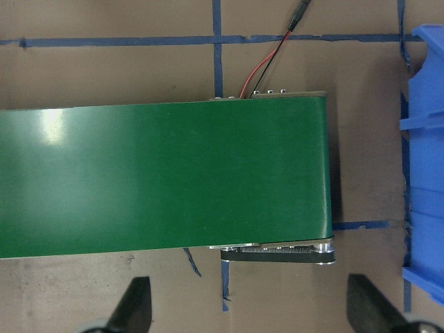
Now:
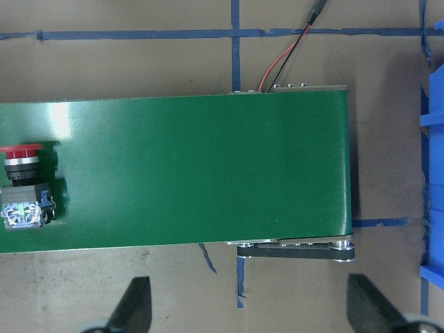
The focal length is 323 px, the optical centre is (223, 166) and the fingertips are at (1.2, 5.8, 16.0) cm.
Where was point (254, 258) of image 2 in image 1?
[238, 262]
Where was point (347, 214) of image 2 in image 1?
[328, 217]
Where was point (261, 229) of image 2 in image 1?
[243, 233]
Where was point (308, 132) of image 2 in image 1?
[288, 137]
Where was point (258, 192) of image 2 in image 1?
[241, 197]
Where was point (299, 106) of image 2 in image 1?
[278, 112]
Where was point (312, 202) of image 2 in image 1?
[293, 206]
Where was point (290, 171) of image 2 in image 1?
[272, 176]
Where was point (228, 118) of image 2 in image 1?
[209, 125]
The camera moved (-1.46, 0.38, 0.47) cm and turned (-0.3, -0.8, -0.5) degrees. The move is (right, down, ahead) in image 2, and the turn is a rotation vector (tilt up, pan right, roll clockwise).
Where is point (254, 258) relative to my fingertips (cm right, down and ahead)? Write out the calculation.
In image 1: (238, 262)
Lens distortion: small
Without the rotation = (238, 262) rotated by (0.3, 0.8, 0.5) degrees = (242, 260)
Parallax in x = 242 - 254 = -12 px
Pixels from centre = 242 - 223 = 19 px
Depth = (focal length * move right - pixels from centre * move ahead) / parallax = (323 * (-1.46) - 19 * 0.47) / (-12) = (-471.58 - 8.93) / (-12) = -480.51 / (-12) = 40.0 cm
Right of the camera = (x - centre x) * depth / focal length = (254 - 223) * 40.0 / 323 = 3.8 cm
Down from the camera = (y - centre y) * depth / focal length = (258 - 166) * 40.0 / 323 = 11.4 cm
From the fingertips = (right, down, depth) - fingertips = (3.8, 11.4, 40.0) - (1.2, 5.8, 16.0) = (2.6, 5.6, 24.0) cm
Between the fingers? no
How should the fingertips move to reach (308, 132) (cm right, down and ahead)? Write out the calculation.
In image 1: (288, 137)
Lens distortion: small
Without the rotation = (288, 137) rotated by (0.3, 0.8, 0.5) degrees = (293, 136)
Parallax in x = 293 - 308 = -15 px
Pixels from centre = 293 - 223 = 70 px
Depth = (focal length * move right - pixels from centre * move ahead) / parallax = (323 * (-1.46) - 70 * 0.47) / (-15) = (-471.58 - 32.9) / (-15) = -504.48 / (-15) = 33.6 cm
Right of the camera = (x - centre x) * depth / focal length = (308 - 223) * 33.6 / 323 = 8.8 cm
Down from the camera = (y - centre y) * depth / focal length = (132 - 166) * 33.6 / 323 = -3.5 cm
From the fingertips = (right, down, depth) - fingertips = (8.8, -3.5, 33.6) - (1.2, 5.8, 16.0) = (7.6, -9.3, 17.6) cm
Between the fingers? no
